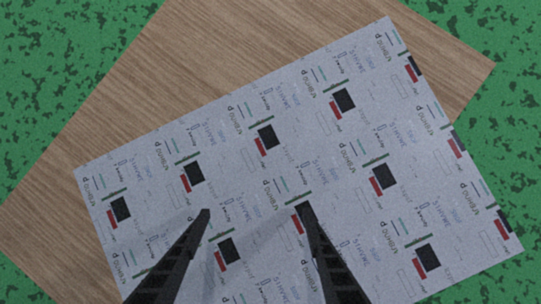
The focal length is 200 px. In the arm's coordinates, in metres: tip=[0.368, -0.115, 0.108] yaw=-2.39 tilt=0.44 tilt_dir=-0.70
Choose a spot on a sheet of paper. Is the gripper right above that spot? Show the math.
Sheet of paper: at (291, 155)
Going straight down, the gripper lands at: (258, 208)
Error right in the image ≈ 0.027 m
Error up in the image ≈ 0.042 m
Image right, in the arm's axes = (cos(yaw), sin(yaw)) = (cos(-2.39), sin(-2.39)) = (-0.731, -0.683)
Image up, in the arm's axes = (-sin(yaw), cos(yaw)) = (0.683, -0.731)
Move = error right * image right + error up * image up = 0.027 * (-0.731, -0.683) + 0.042 * (0.683, -0.731) = (0.009, -0.049) m
Goal = tip + move = (0.368, -0.115) + (0.009, -0.049) = (0.377, -0.164) m
Distance to move = sqrt(0.009^2 + (-0.049)^2) = 0.050 m
Lined up (within 0.02 m)? 0.050 >= 0.02, so no
